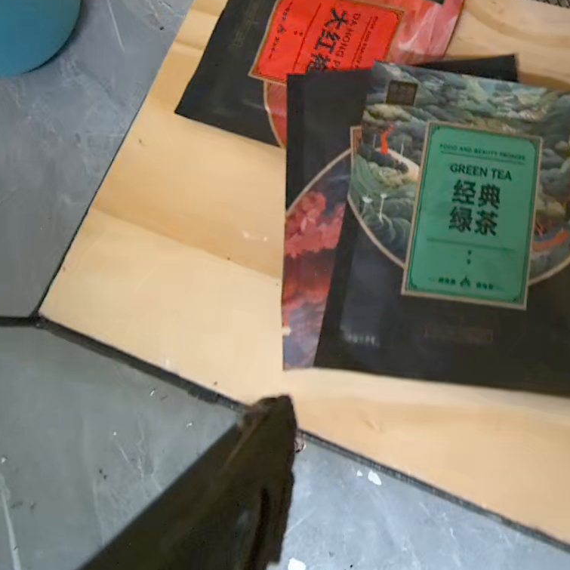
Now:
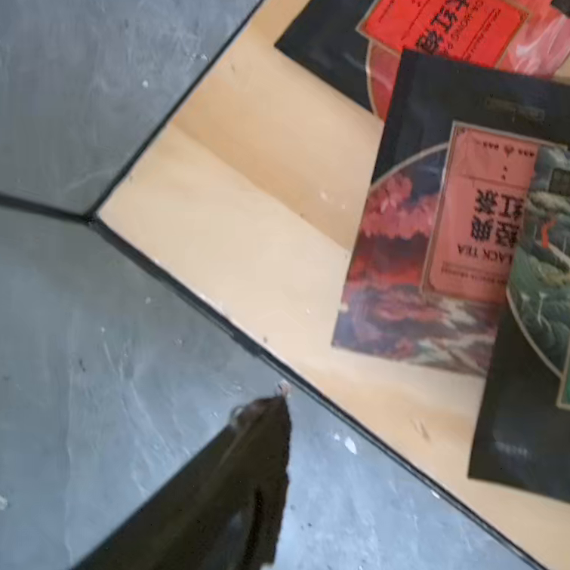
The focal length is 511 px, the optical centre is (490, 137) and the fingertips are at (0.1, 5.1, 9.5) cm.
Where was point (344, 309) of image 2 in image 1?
[287, 332]
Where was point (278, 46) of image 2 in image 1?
[180, 110]
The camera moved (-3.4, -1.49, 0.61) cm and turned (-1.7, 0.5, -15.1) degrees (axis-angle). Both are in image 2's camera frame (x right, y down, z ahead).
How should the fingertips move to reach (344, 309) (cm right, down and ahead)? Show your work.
In image 1: (287, 332)
Lens distortion: small
Without the rotation = (287, 332) rotated by (1.7, -0.5, 15.1) degrees = (242, 256)
Shift in x = 242 - 344 = -102 px
Pixels from centre = 242 - 490 = -248 px
Depth = (focal length * move right - pixels from centre * move ahead) / shift = (511 * (-3.4) - (-248) * 0.61) / (-102) = (-1737.4 - (-151.28)) / (-102) = -1586.12 / (-102) = 15.6 cm
Right of the camera ~ -4.5 cm
Down from the camera ~ 4.9 cm
From the fingertips = (right, down, depth) - fingertips = (-4.5, 4.9, 15.6) - (0.1, 5.1, 9.5) = (-4.6, -0.2, 6.1) cm
Between the fingers? no
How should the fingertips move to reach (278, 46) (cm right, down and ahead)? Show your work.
In image 1: (180, 110)
Lens distortion: small
Without the rotation = (180, 110) rotated by (1.7, -0.5, 15.1) degrees = (192, 13)
Shift in x = 192 - 278 = -86 px
Pixels from centre = 192 - 490 = -298 px
Depth = (focal length * move right - pixels from centre * move ahead) / shift = (511 * (-3.4) - (-298) * 0.61) / (-86) = (-1737.4 - (-181.78)) / (-86) = -1555.62 / (-86) = 18.1 cm
Right of the camera ~ -7.5 cm
Down from the camera ~ -3.0 cm
From the fingertips = (right, down, depth) - fingertips = (-7.5, -3.0, 18.1) - (0.1, 5.1, 9.5) = (-7.6, -8.1, 8.6) cm
Between the fingers? no
